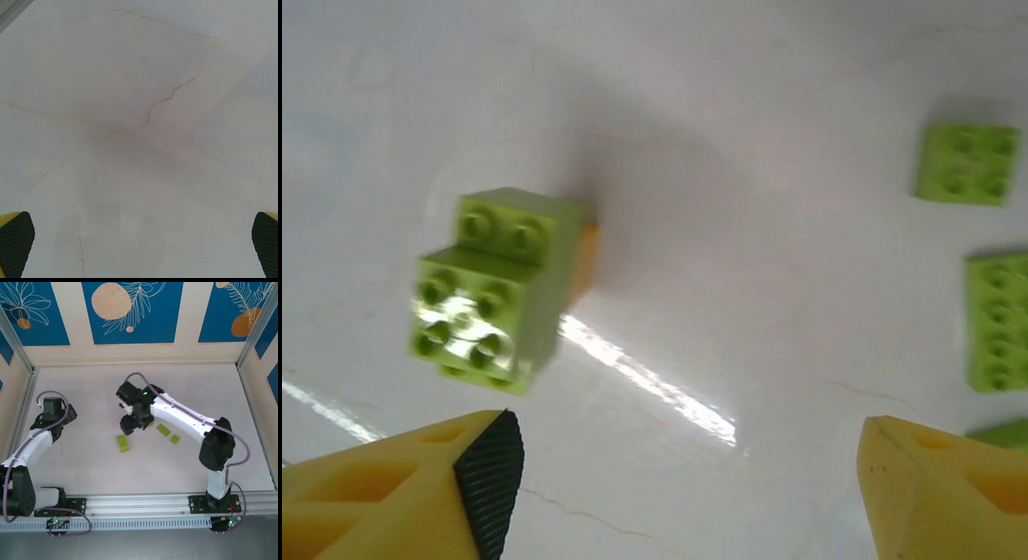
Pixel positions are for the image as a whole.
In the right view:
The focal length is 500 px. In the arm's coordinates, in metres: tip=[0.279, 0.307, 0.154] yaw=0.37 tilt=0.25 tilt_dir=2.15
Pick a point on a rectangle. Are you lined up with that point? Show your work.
Rectangle: pixel (1008, 321)
Going straight down, the gripper lands at: (703, 264)
Gap right in the image ~ 0.134 m
Gap up in the image ~ -0.020 m
Image right, in the arm's axes = (cos(yaw), sin(yaw)) = (cos(0.37), sin(0.37)) = (0.932, 0.362)
Image up, in the arm's axes = (-sin(yaw), cos(yaw)) = (-0.362, 0.932)
Move = gap right * image right + gap up * image up = 0.134 * (0.932, 0.362) + (-0.020) * (-0.362, 0.932) = (0.132, 0.030) m
Target = tip + move = (0.279, 0.307) + (0.132, 0.030) = (0.411, 0.337) m
Distance to move = sqrt(0.132**2 + 0.030**2) = 0.135 m
Lined up (within 0.02 m)? 0.135 >= 0.02, so no
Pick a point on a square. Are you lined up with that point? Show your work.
Square: pixel (968, 163)
Going straight down, the gripper lands at: (703, 264)
Gap right in the image ~ 0.104 m
Gap up in the image ~ 0.048 m
Image right, in the arm's axes = (cos(yaw), sin(yaw)) = (cos(0.37), sin(0.37)) = (0.932, 0.362)
Image up, in the arm's axes = (-sin(yaw), cos(yaw)) = (-0.362, 0.932)
Move = gap right * image right + gap up * image up = 0.104 * (0.932, 0.362) + 0.048 * (-0.362, 0.932) = (0.080, 0.082) m
Target = tip + move = (0.279, 0.307) + (0.080, 0.082) = (0.359, 0.389) m
Distance to move = sqrt(0.080**2 + 0.082**2) = 0.115 m
Lined up (within 0.02 m)? 0.115 >= 0.02, so no
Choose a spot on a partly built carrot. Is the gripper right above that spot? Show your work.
Partly built carrot: pixel (490, 286)
Going straight down, the gripper lands at: (703, 264)
Gap right in the image ~ -0.058 m
Gap up in the image ~ 0.015 m (as if seen from straight overhead; perspective puts the point's pixel below the landing spot)
Image right, in the arm's axes = (cos(yaw), sin(yaw)) = (cos(0.37), sin(0.37)) = (0.932, 0.362)
Image up, in the arm's axes = (-sin(yaw), cos(yaw)) = (-0.362, 0.932)
Move = gap right * image right + gap up * image up = -0.058 * (0.932, 0.362) + 0.015 * (-0.362, 0.932) = (-0.059, -0.007) m
Target = tip + move = (0.279, 0.307) + (-0.059, -0.007) = (0.220, 0.300) m
Distance to move = sqrt((-0.059)**2 + (-0.007)**2) = 0.059 m
Lined up (within 0.02 m)? 0.059 >= 0.02, so no
